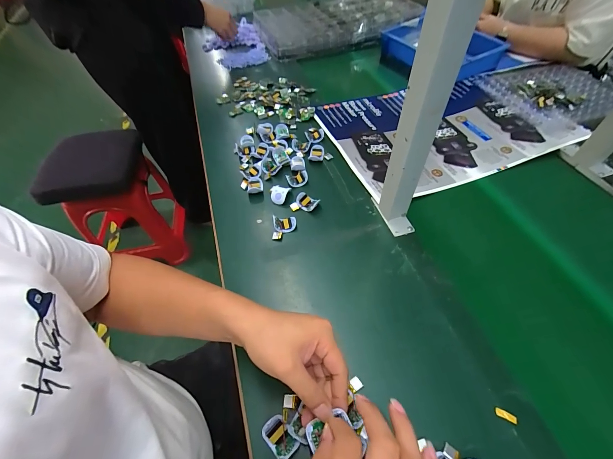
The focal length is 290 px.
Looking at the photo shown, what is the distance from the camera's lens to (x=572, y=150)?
0.619m

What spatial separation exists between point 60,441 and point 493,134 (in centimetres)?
85.2

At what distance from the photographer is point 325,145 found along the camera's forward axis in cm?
67.2

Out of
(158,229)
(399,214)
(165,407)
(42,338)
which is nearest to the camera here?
(42,338)

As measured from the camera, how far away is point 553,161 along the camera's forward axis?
0.610 m

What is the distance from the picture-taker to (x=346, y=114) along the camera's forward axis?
752mm

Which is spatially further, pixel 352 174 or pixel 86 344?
pixel 352 174

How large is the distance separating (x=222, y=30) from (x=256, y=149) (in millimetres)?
560

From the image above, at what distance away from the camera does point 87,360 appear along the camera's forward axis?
23.8 centimetres

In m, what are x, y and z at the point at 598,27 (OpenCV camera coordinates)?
(0.737, -0.511, 0.740)

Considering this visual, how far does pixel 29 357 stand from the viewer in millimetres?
192

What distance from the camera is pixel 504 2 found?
96.9 cm

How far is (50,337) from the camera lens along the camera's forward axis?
215mm

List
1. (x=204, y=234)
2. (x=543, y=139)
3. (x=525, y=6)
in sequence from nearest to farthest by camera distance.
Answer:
(x=543, y=139) < (x=525, y=6) < (x=204, y=234)

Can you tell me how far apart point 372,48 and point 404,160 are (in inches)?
31.46

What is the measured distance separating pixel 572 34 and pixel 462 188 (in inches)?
24.49

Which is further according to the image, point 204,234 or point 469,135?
point 204,234

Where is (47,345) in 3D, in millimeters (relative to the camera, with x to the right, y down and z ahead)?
(-184, 82, 208)

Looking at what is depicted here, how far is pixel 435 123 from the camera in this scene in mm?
366

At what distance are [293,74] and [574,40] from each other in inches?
30.30

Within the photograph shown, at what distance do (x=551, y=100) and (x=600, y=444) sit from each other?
0.702 meters

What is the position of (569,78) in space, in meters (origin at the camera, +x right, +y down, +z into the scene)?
(0.695, -0.399, 0.776)
